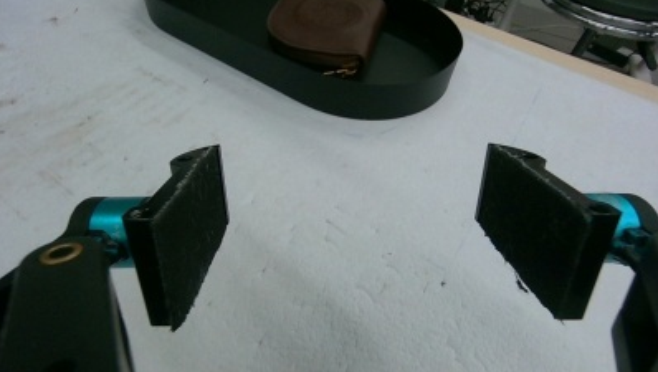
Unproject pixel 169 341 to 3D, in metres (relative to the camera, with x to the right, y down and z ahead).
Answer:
(-0.066, 0.064, 0.146)

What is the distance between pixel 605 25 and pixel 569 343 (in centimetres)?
85.2

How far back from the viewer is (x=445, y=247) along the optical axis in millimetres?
187

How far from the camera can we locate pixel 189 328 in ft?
0.49

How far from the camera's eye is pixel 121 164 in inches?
8.08

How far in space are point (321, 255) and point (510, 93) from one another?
0.21m

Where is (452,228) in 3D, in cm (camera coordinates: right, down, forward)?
(6.7, 2.3, 19.5)

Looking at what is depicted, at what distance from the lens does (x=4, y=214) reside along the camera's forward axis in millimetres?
178

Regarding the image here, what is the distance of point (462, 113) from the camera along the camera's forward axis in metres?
0.26

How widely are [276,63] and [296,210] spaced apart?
0.11 m

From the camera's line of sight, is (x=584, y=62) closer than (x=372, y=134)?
No

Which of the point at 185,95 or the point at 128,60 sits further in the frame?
the point at 128,60

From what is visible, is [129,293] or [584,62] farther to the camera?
[584,62]

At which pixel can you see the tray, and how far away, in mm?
[404, 88], 234 mm

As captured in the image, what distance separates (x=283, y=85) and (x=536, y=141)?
0.18 meters

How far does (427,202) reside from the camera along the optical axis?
0.21 m

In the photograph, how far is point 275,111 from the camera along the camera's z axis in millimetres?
247

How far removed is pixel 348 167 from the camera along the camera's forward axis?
21.8 centimetres
